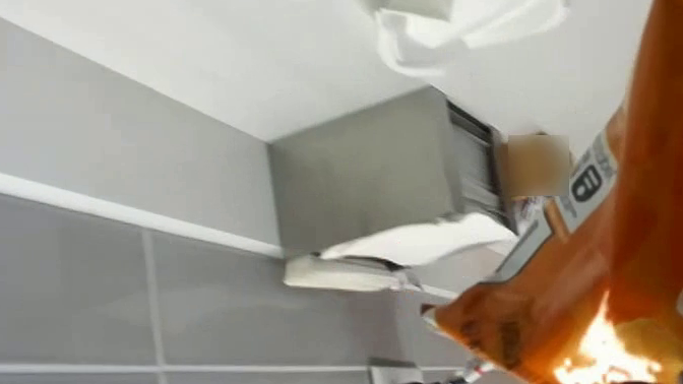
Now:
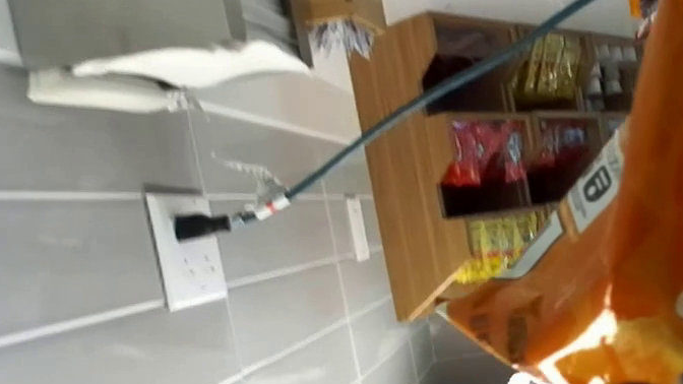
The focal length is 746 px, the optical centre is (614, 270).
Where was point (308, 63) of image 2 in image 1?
[514, 233]
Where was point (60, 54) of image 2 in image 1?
[312, 243]
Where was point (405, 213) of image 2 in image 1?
hidden
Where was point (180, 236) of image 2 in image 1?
out of view
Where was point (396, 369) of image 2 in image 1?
out of view
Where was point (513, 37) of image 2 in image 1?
out of view
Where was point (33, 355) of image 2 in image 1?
out of view
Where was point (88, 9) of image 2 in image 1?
[337, 202]
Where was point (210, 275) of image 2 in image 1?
out of view
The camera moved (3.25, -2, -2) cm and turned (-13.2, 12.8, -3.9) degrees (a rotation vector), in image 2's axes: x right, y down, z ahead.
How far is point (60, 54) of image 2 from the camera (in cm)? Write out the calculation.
Same point in image 1: (312, 243)
Lens distortion: small
With the camera's turn undone = (312, 243) rotated by (13.2, -12.8, 3.9) degrees = (85, 19)
Disparity in y = 19 - 54 = -35 px
Pixels from centre = 19 - 270 = -251 px
Depth = (focal length * move down - pixels from centre * move ahead) / disparity = (746 * (-2) - (-251) * (-2)) / (-35) = (-1492 - 502) / (-35) = -1994 / (-35) = 57.0 cm
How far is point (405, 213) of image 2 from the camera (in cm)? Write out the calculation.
Same point in image 1: hidden, so can't triangulate
Depth: about 104.7 cm
